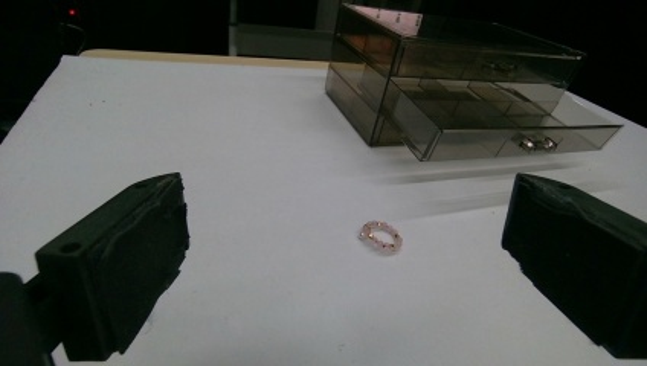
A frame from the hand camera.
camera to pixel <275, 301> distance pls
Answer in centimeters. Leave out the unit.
17.8
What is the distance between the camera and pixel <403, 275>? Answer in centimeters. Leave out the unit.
20.7
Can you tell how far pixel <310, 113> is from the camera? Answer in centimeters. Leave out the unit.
36.8
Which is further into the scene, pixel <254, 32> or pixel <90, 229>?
pixel <254, 32>
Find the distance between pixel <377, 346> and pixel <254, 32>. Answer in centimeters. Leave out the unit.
155.3
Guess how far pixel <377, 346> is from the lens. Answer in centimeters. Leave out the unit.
16.7
